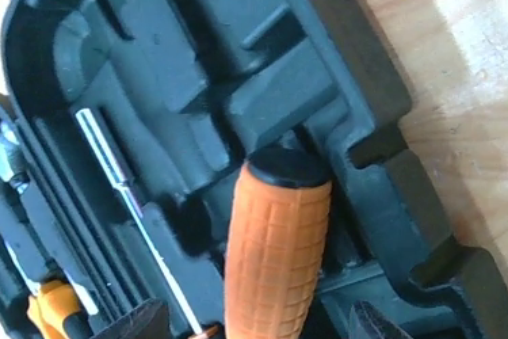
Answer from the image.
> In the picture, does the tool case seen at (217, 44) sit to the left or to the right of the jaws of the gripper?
left
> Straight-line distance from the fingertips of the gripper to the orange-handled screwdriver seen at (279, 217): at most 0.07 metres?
yes
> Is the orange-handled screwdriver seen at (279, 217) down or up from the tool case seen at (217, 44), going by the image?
down
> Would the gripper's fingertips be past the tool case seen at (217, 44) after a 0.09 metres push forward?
yes
